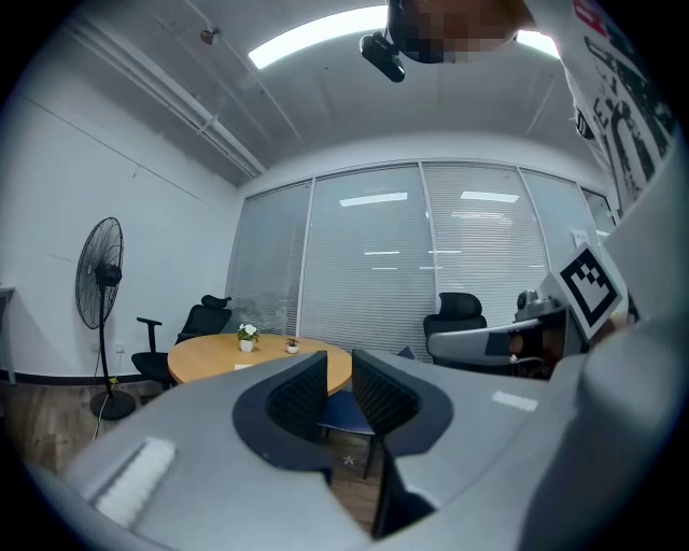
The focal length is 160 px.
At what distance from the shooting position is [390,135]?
59.73 inches

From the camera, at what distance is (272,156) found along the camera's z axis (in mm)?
2008

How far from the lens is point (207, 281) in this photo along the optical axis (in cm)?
163.2

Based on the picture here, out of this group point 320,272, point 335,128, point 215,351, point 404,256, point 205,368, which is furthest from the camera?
point 335,128

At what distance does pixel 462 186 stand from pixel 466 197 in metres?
0.124

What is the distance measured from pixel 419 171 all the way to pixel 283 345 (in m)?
1.912

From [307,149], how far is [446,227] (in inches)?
76.53

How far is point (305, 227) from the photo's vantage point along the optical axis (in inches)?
61.94

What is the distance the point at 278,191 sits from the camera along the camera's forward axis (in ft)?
5.948

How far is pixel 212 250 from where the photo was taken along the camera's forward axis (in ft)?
5.644

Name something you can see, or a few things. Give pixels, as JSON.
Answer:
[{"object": "glass wall", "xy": [366, 259]}]

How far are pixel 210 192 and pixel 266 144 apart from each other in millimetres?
1256

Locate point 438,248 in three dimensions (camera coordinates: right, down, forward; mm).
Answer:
(768, -204, 1170)

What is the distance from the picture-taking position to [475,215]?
111.8cm

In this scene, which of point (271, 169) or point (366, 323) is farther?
point (271, 169)

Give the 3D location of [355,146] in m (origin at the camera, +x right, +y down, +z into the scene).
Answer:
(0.162, -1.480, 1.607)

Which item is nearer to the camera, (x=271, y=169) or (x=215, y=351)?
(x=215, y=351)

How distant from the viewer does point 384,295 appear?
123.1 cm
